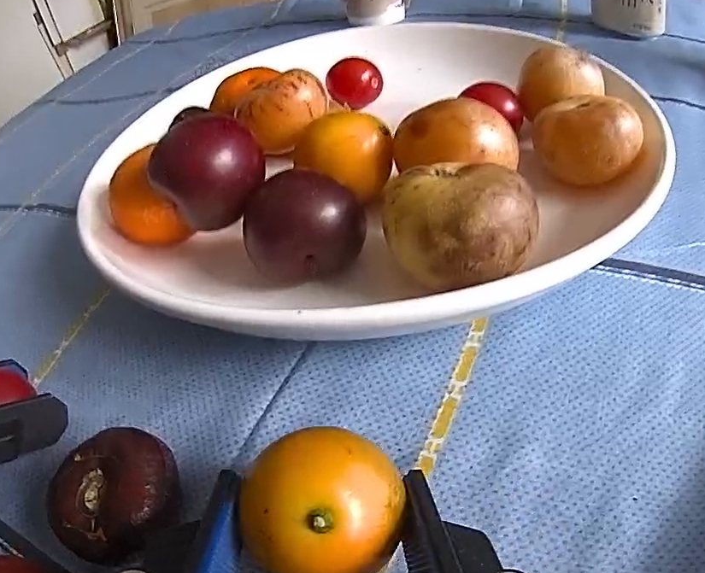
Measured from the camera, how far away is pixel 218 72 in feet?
0.961

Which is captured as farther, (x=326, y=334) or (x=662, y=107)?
(x=662, y=107)

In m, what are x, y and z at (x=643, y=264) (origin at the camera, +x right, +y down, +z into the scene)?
(0.107, -0.011, 0.173)

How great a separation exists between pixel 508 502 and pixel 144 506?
0.307 ft

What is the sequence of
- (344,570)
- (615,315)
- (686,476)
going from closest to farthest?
(344,570) < (686,476) < (615,315)

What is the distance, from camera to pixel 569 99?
191mm

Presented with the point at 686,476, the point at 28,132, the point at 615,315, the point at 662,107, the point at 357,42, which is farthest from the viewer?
the point at 28,132

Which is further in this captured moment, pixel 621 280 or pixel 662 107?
pixel 662 107

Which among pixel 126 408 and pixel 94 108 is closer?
pixel 126 408

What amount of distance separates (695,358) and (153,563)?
0.159 metres

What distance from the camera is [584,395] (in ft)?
0.459

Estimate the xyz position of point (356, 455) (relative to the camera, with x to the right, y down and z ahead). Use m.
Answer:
(0.001, 0.034, 0.103)

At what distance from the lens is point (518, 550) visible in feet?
0.366

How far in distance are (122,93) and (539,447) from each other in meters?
0.467

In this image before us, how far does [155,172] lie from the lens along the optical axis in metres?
0.167

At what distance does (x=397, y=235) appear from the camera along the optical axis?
5.84 inches

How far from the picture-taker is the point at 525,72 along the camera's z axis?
0.693 feet

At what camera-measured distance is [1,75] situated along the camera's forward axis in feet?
3.659

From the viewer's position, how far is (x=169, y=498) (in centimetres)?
12.5

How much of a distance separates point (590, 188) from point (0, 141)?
0.516m

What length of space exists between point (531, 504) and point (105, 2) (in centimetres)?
174.6

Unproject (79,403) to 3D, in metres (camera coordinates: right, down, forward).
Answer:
(-0.101, 0.041, 0.172)

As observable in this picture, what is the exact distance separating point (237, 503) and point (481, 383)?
0.263ft
